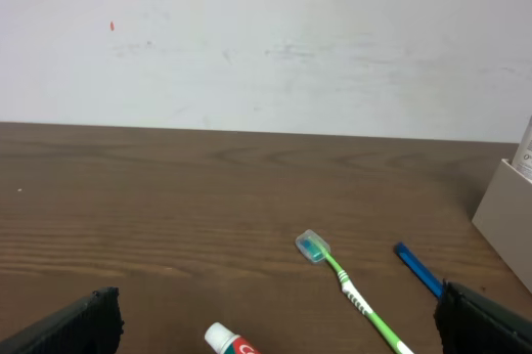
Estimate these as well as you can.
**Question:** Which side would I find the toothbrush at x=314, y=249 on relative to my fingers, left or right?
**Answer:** right

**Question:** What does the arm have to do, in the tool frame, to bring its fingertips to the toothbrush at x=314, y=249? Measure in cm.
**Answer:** right: 4.4 cm; down: 14.0 cm; forward: 21.1 cm

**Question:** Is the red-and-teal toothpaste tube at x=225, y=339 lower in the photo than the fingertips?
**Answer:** yes

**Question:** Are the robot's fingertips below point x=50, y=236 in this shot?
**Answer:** yes

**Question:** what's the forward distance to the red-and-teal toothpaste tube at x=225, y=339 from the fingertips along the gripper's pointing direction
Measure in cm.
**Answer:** 9.7 cm

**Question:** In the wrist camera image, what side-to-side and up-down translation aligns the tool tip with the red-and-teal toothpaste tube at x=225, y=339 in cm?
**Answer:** left: 3.4 cm; down: 13.6 cm

